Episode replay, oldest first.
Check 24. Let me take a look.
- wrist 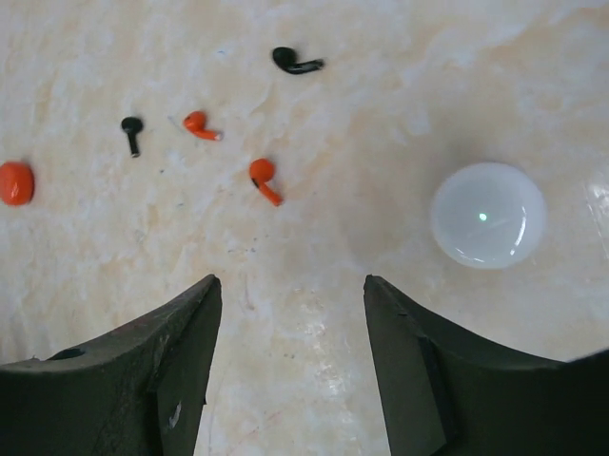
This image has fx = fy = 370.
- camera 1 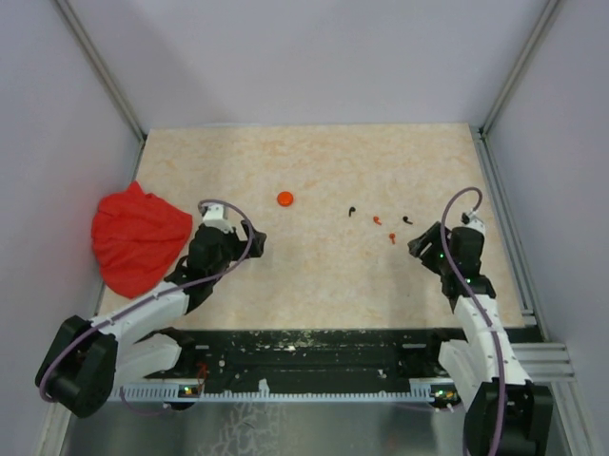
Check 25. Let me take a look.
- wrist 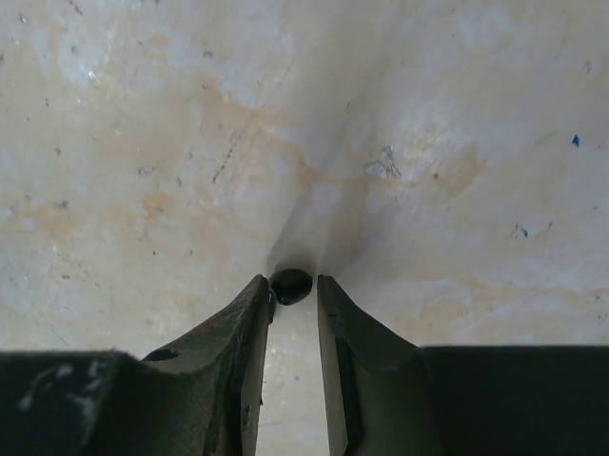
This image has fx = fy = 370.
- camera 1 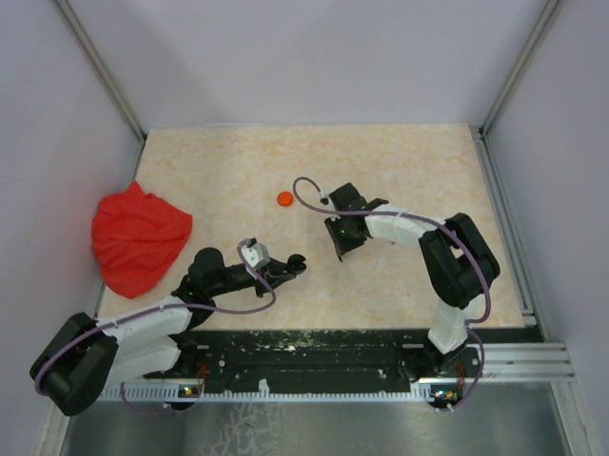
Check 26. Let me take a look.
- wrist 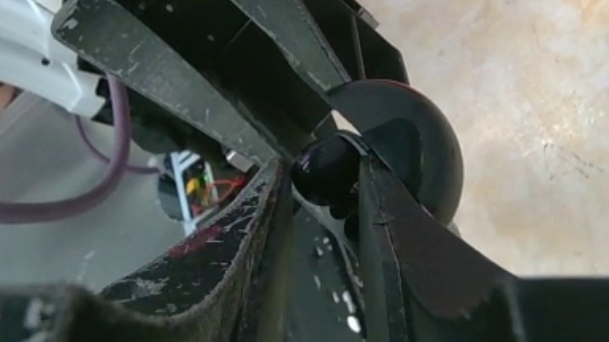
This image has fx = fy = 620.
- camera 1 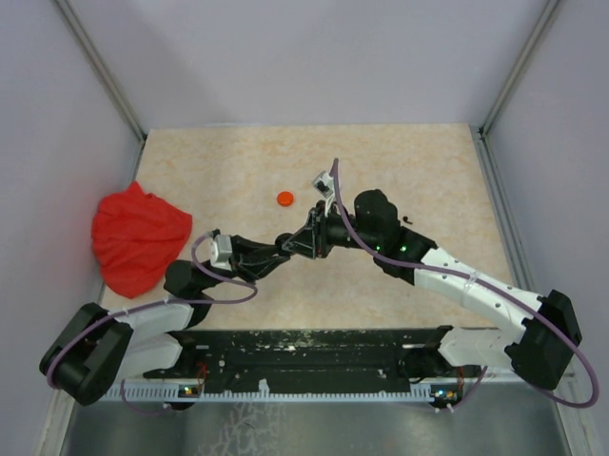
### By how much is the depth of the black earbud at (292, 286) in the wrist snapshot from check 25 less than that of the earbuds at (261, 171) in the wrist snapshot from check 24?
87 millimetres

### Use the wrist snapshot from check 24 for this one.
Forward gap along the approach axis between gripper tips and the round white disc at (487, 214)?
38 millimetres

